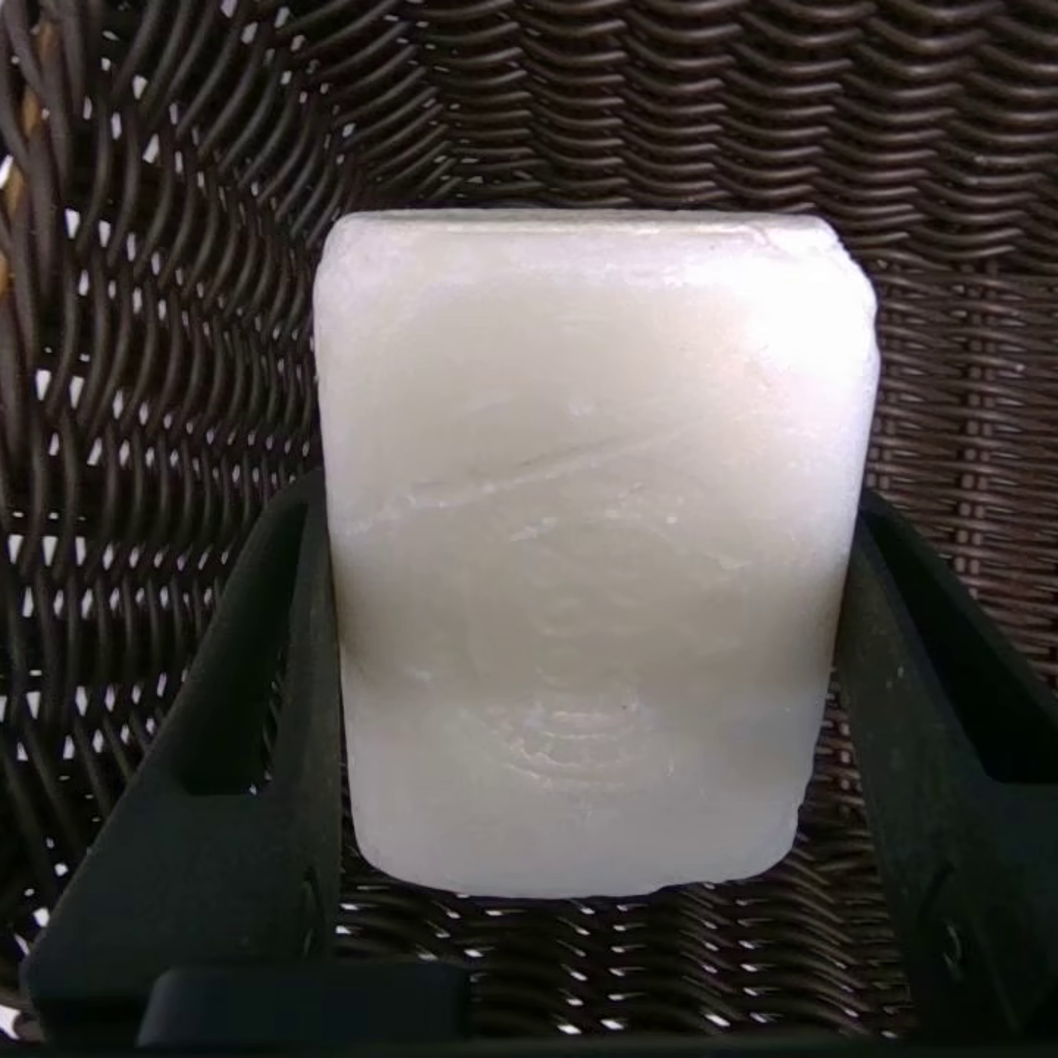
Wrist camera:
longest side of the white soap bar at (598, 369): 11.0 cm
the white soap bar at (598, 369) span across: 7.7 cm
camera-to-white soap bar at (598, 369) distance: 13.0 cm
